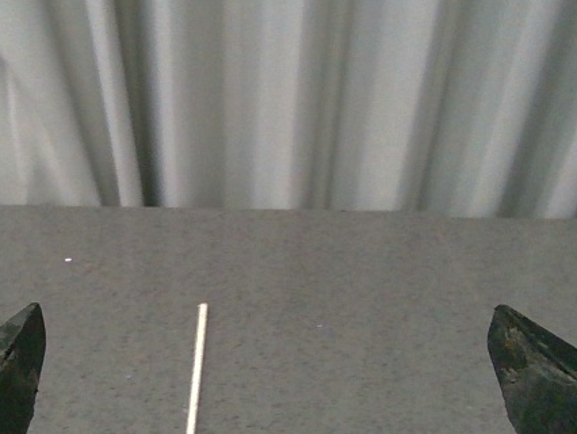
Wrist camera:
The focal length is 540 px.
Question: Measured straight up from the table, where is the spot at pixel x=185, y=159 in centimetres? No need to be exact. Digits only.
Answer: 6

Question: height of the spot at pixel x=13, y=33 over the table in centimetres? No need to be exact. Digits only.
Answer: 22

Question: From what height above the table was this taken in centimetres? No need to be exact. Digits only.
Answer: 36

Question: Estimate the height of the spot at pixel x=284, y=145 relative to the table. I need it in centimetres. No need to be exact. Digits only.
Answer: 8

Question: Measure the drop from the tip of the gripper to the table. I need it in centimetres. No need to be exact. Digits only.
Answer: 29

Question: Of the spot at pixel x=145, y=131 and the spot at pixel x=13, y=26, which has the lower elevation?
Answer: spot at pixel x=145, y=131

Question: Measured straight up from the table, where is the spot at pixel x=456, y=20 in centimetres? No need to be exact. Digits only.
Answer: 22

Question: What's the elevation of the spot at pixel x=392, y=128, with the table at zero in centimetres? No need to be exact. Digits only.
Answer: 10

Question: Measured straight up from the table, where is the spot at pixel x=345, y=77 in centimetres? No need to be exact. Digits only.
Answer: 15

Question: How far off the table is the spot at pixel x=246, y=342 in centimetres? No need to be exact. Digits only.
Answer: 0

